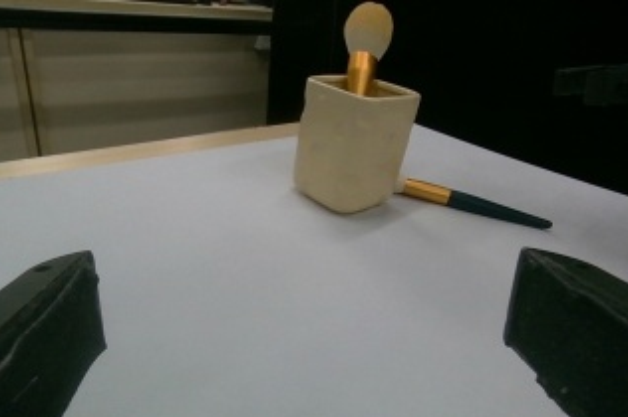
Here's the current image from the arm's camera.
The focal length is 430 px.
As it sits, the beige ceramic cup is 4.2 inches tall.
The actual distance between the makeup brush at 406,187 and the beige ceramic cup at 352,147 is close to 4.6 inches.
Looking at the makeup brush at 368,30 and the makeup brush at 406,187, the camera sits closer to the makeup brush at 368,30.
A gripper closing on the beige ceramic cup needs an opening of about 3.8 inches.
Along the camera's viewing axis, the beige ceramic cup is 14.3 inches out.
